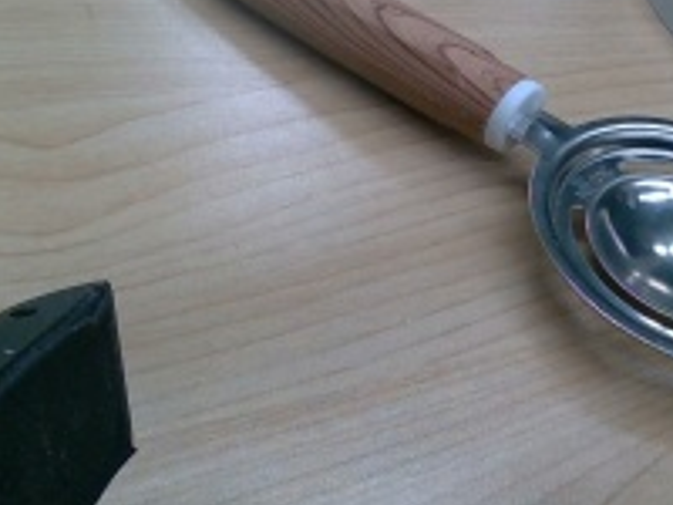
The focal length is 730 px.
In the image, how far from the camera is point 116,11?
195 mm

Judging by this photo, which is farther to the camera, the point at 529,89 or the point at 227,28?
the point at 227,28

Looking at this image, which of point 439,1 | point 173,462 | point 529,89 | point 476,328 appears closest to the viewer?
point 173,462

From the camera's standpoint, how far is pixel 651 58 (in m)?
0.214

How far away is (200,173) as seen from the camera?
160 millimetres

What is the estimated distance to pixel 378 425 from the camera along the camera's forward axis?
0.124 metres

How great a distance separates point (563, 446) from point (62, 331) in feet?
0.284

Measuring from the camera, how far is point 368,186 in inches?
6.39

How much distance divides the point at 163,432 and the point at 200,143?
0.232 feet

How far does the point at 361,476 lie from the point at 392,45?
100 mm

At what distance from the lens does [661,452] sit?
125 mm

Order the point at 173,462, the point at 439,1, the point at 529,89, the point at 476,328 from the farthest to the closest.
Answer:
the point at 439,1 → the point at 529,89 → the point at 476,328 → the point at 173,462

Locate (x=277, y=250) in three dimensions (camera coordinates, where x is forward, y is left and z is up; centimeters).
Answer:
(14.7, 1.1, 0.0)

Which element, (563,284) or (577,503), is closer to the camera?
(577,503)

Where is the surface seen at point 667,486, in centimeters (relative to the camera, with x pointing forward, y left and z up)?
(12.0, -5.8, -4.1)

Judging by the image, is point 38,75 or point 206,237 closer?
point 206,237

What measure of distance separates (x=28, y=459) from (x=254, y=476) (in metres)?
0.051

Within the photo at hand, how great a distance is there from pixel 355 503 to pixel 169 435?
1.25 inches

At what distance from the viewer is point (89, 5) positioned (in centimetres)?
19.6

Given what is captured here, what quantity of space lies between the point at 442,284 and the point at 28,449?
0.092 metres

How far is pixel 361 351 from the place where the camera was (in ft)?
0.437

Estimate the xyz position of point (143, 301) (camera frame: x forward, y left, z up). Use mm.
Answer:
(136, 35, -9)

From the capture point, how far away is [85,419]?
0.263 feet
